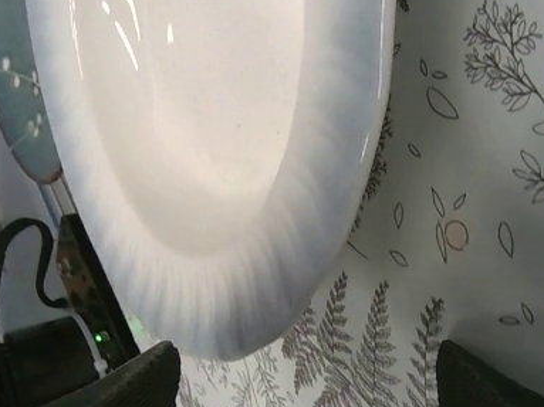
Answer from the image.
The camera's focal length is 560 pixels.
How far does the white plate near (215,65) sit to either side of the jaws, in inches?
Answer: 1.3 in left.
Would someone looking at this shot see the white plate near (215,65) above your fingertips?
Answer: Yes.
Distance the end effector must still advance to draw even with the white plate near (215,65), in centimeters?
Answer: 10.0 cm.
